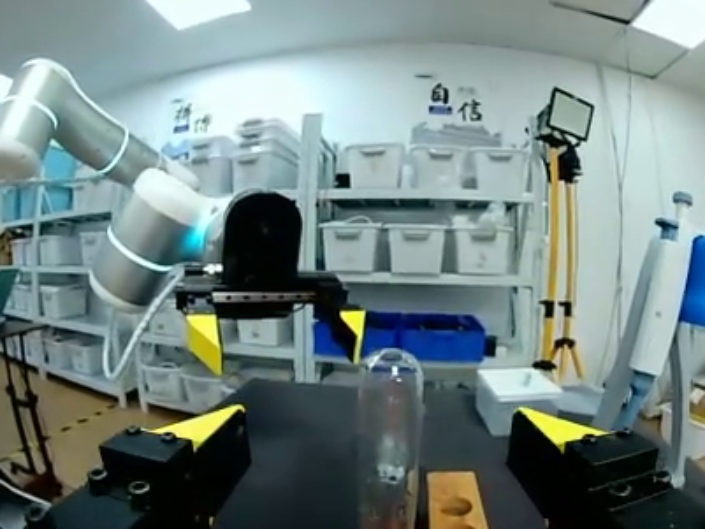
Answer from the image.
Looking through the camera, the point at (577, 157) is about 1.65 metres away.
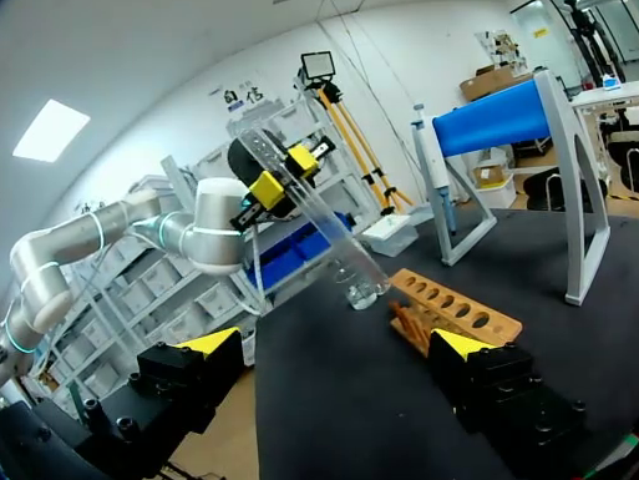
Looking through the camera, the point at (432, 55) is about 2.52 metres away.
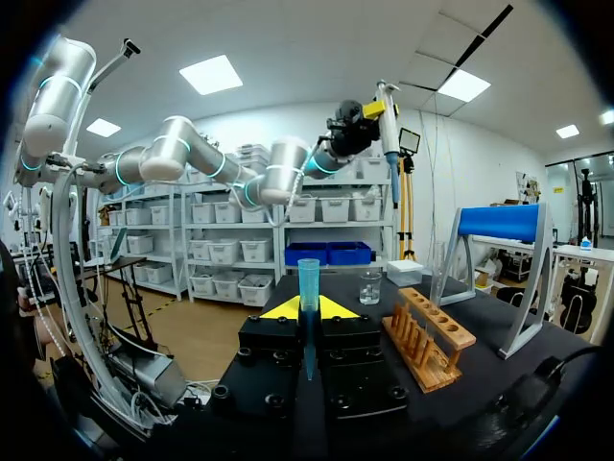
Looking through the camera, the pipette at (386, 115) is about 0.28 metres away.
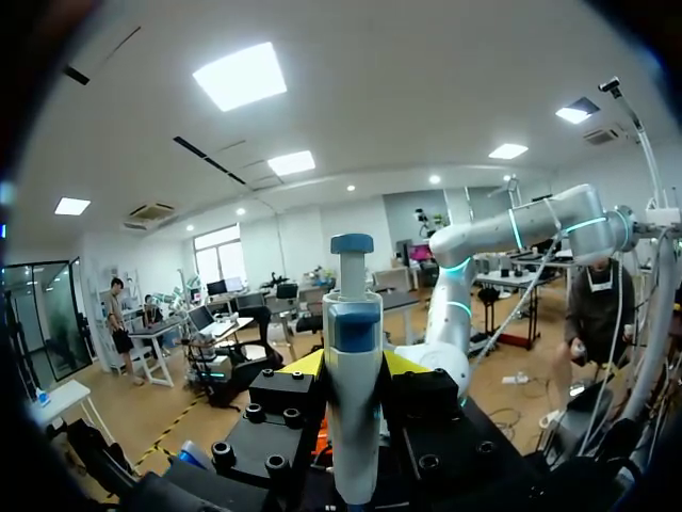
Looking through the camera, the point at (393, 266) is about 5.35 metres away.
